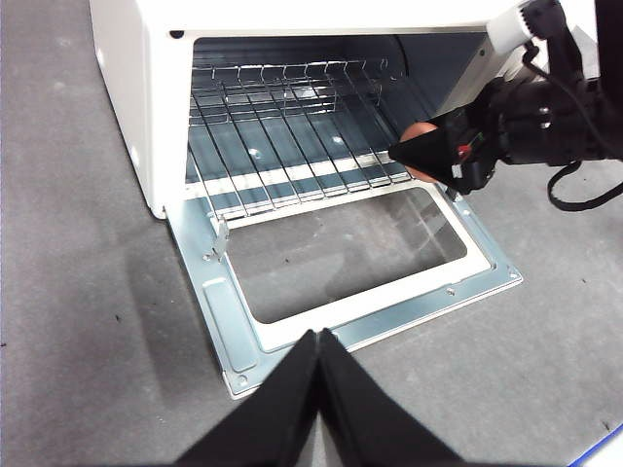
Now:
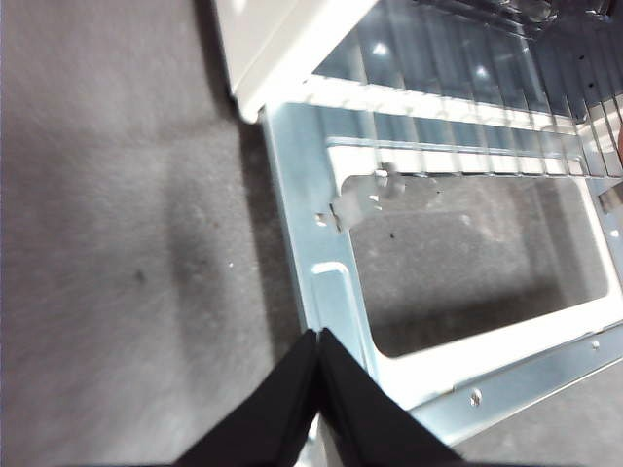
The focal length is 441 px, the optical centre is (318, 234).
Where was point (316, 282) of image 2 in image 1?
[207, 291]
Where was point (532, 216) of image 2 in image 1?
[412, 221]
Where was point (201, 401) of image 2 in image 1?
[162, 378]
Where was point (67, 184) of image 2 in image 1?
[71, 280]
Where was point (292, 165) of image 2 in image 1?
[186, 233]
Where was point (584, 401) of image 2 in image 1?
[485, 341]
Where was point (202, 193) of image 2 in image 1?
[149, 266]
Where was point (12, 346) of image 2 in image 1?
[53, 364]
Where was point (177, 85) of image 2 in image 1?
[126, 212]
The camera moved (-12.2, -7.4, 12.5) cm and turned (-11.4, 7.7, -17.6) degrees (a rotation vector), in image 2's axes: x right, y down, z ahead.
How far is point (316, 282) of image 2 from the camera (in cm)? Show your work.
In image 1: (207, 291)
Lens distortion: small
With the camera's turn undone = (207, 291) rotated by (11.4, -7.7, 17.6) degrees = (143, 157)
Shift in x = 143 - 316 = -173 px
Pixels from centre = 143 - 318 = -175 px
Depth = (focal length * move right - pixels from centre * move ahead) / shift = (441 * (-12.2) - (-175) * 12.5) / (-173) = (-5380.2 - (-2187.5)) / (-173) = -3192.7 / (-173) = 18.5 cm
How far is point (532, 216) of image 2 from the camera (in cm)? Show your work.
In image 1: (412, 221)
Lens distortion: small
With the camera's turn undone = (412, 221) rotated by (11.4, -7.7, 17.6) degrees = (366, 154)
Shift in x = 366 - 532 = -166 px
Pixels from centre = 366 - 318 = 48 px
Depth = (focal length * move right - pixels from centre * move ahead) / shift = (441 * (-12.2) - 48 * 12.5) / (-166) = (-5380.2 - 600) / (-166) = -5980.2 / (-166) = 36.0 cm
